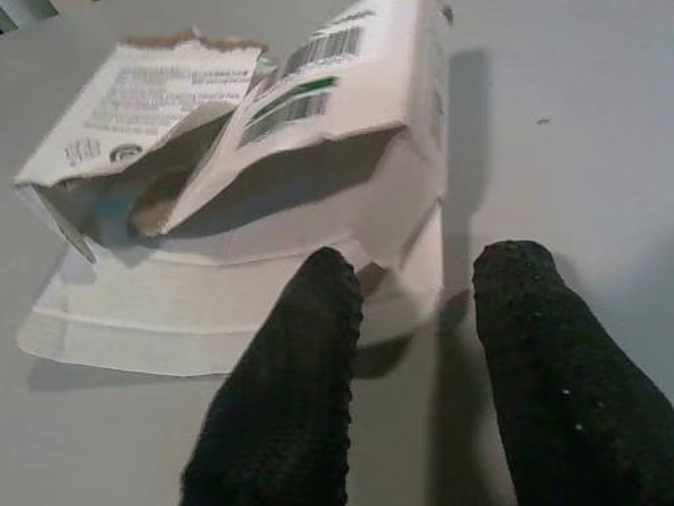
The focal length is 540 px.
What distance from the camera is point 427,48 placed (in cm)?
13.4

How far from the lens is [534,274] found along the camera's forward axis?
0.084m

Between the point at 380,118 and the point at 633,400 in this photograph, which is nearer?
the point at 633,400

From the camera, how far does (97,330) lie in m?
0.144

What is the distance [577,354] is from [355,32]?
0.353 ft

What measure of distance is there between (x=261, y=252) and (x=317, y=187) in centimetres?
2.3

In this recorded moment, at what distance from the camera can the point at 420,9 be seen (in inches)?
5.50

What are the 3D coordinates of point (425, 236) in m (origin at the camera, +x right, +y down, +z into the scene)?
(0.019, -0.004, 0.115)

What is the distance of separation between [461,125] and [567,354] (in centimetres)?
9.6

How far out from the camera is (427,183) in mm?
112

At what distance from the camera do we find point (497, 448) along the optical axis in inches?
3.45

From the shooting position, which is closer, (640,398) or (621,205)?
(640,398)

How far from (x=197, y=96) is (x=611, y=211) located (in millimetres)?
129

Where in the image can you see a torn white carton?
(252, 167)

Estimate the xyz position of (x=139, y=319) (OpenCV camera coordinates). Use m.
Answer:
(-0.051, 0.017, 0.143)

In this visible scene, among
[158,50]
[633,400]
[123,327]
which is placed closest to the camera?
[633,400]

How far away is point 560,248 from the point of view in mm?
110

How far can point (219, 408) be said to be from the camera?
6.8cm
